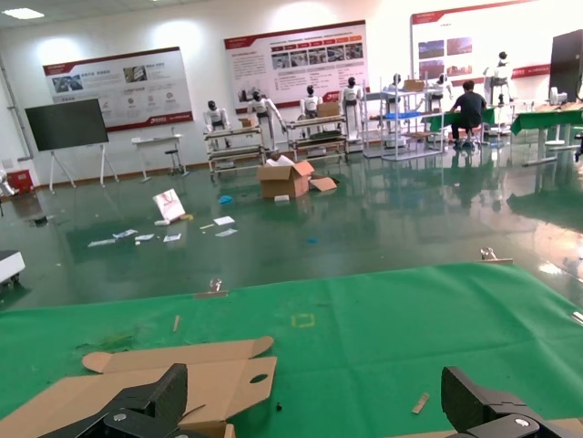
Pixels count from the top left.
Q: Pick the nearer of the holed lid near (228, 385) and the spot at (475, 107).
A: the holed lid near (228, 385)
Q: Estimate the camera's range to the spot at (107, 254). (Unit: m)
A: around 3.181 m
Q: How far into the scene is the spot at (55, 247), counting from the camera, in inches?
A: around 136.1 in
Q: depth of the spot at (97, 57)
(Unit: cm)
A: around 484.1 cm
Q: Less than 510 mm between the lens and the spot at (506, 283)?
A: no
